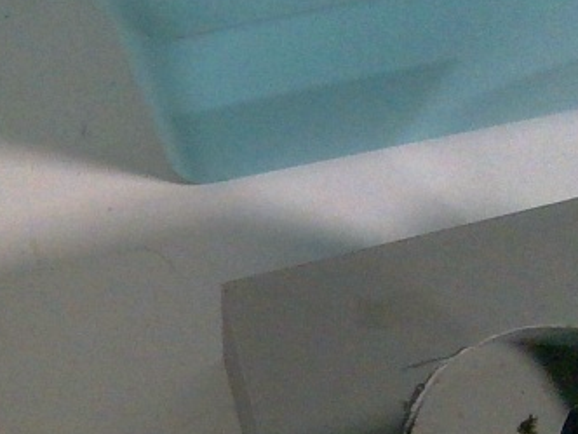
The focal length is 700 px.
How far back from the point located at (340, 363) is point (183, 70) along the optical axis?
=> 2.2 cm
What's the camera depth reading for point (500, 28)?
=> 15.1 cm
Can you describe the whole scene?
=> A light blue, smooth-sided object that looks like a plastic bin or tray sits at the top of the view on a pale surface. Below it, at the lower right, is a grey, straight-edged block-like object with a round, rough-edged feature and something dark at the corner. Soft shadows and a brighter band of light cross the surface.
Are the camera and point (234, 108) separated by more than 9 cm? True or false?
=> True
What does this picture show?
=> It shows a close view of part of a light blue container-like object and a grey block-like object with a round feature on a pale surface.
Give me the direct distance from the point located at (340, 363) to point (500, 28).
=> 8.1 cm
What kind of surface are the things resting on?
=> They are on a plain, pale, whitish-grey surface.
